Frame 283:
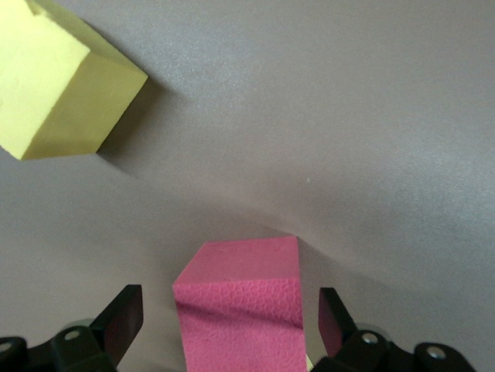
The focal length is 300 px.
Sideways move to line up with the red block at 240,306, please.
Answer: Right by 6 mm
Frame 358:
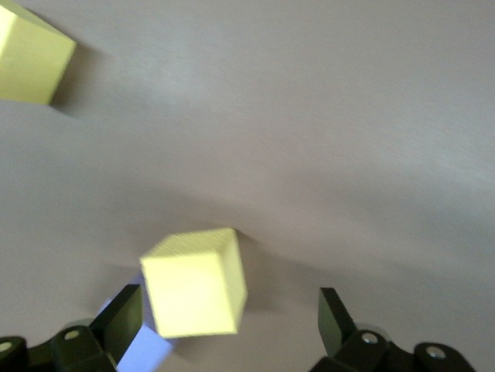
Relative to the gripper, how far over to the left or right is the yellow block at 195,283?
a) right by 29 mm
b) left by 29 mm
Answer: b
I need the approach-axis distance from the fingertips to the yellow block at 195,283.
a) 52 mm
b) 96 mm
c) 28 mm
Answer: a
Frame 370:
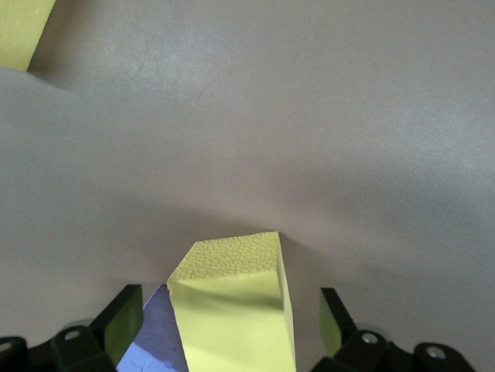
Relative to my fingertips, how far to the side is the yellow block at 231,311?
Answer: Right by 1 mm
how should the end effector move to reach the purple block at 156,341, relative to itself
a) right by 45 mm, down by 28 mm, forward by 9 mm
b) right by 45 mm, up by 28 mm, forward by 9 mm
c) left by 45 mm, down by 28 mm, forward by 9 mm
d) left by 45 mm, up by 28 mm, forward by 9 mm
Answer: c
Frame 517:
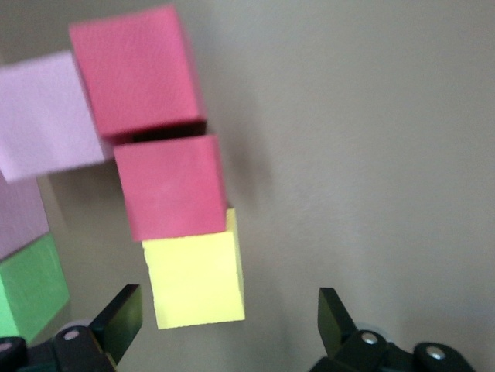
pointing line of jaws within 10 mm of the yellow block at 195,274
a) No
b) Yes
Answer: a
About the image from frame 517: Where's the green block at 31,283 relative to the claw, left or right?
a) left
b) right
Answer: a
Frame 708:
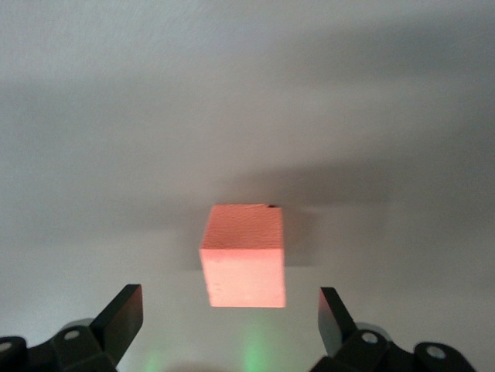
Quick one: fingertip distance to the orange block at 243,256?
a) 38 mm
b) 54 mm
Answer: b
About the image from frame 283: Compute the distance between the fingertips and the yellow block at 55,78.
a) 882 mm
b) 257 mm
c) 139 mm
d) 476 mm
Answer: c
